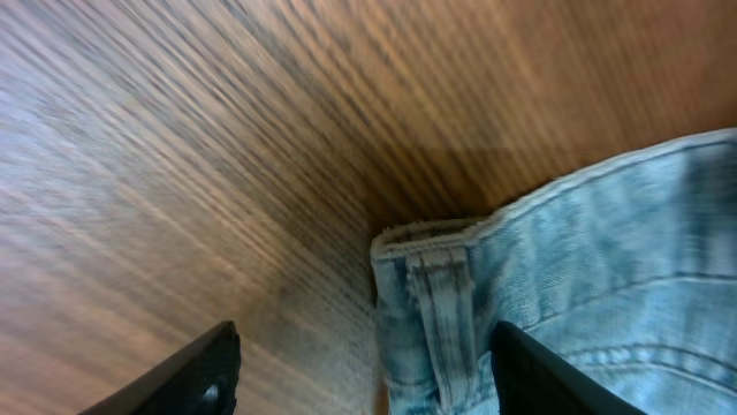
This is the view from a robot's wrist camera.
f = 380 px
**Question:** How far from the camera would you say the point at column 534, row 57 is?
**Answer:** approx. 0.087 m

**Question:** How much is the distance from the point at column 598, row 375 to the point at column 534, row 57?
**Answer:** approx. 0.105 m

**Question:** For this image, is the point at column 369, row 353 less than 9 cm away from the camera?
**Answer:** no

